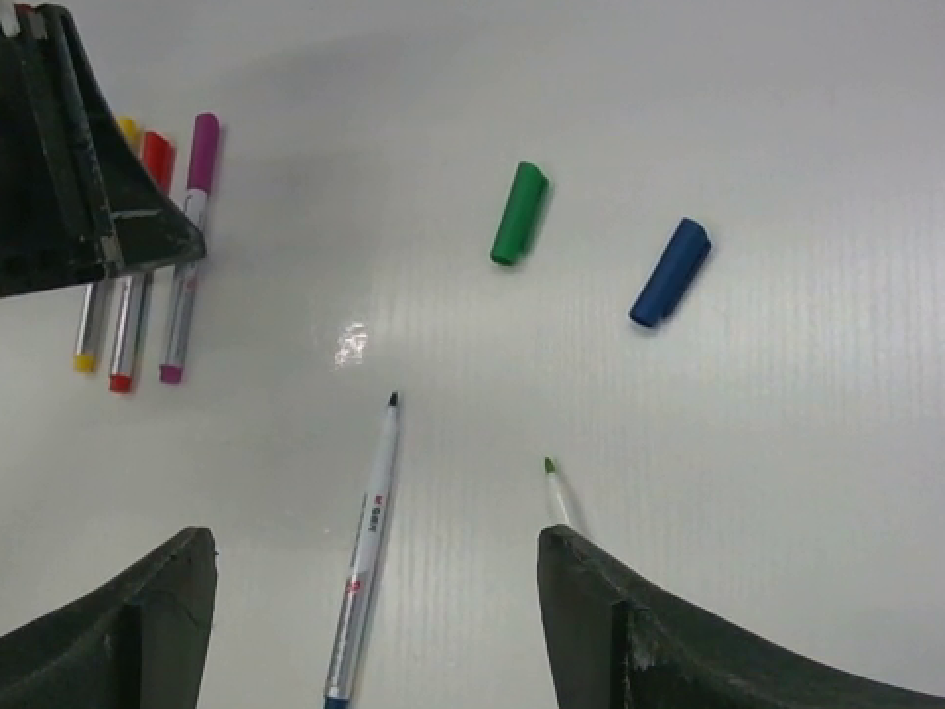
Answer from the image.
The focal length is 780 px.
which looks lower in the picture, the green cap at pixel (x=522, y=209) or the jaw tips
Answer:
The jaw tips.
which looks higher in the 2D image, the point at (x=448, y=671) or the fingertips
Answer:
The fingertips.
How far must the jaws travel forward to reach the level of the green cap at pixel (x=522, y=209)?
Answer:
19.6 cm.
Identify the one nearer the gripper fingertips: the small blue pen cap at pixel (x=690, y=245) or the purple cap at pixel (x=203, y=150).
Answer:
The small blue pen cap.
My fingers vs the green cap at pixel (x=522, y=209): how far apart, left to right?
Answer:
Right by 5.9 cm.
